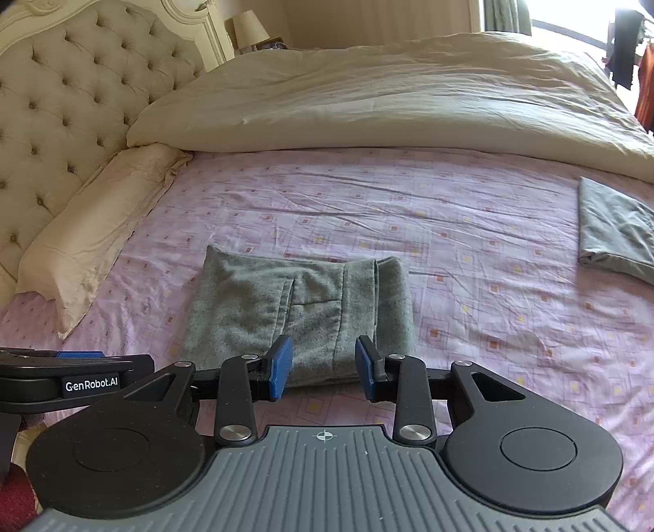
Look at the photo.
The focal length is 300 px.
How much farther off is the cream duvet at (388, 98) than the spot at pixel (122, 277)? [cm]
about 11.3 cm

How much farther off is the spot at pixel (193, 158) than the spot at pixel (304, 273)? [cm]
about 45.3 cm

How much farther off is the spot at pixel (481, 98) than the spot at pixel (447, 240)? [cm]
about 18.2 cm

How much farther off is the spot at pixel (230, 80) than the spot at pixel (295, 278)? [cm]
about 54.4 cm

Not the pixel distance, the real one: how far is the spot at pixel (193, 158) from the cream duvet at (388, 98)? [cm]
about 62.8 cm

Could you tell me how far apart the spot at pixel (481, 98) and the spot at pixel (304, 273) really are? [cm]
about 68.1 cm

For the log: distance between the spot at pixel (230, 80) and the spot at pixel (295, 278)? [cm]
about 98.4 cm

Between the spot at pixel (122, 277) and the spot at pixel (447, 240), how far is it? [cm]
about 67.4 cm

